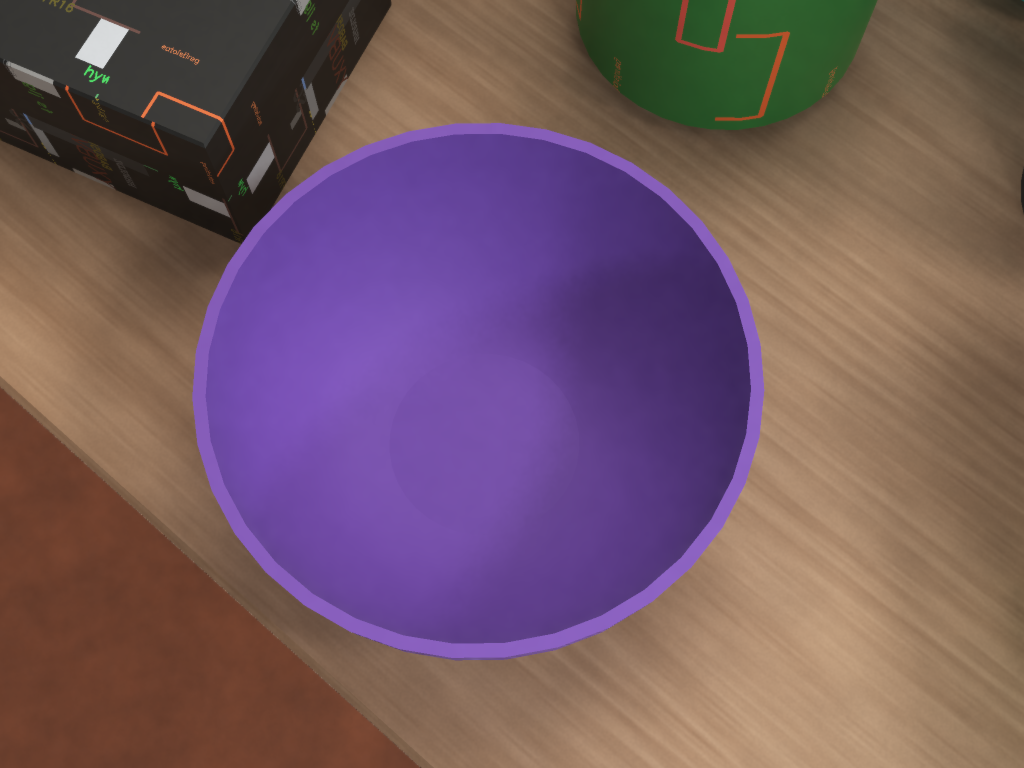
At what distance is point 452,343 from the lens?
36.0 cm

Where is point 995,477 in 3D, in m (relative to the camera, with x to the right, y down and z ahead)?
(0.128, 0.025, 0.351)

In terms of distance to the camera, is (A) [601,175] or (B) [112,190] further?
(B) [112,190]

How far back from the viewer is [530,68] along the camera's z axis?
1.300 ft

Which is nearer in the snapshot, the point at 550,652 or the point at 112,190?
the point at 550,652

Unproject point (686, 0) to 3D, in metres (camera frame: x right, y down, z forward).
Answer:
(0.044, -0.096, 0.331)

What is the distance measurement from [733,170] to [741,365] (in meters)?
0.096

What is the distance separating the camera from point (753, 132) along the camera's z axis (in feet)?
1.273

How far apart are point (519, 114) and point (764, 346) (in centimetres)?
10.0

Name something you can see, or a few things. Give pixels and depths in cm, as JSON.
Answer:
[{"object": "bowl", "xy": [478, 391], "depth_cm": 35.6}]

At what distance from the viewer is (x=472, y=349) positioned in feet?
1.182

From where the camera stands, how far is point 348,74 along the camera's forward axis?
39.3 centimetres

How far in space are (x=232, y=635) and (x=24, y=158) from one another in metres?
0.919

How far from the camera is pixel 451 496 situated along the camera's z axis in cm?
34.6

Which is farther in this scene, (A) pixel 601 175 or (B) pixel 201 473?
(B) pixel 201 473

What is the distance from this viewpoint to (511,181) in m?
0.338

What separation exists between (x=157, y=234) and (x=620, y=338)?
136mm

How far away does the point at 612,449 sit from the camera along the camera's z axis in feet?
1.143
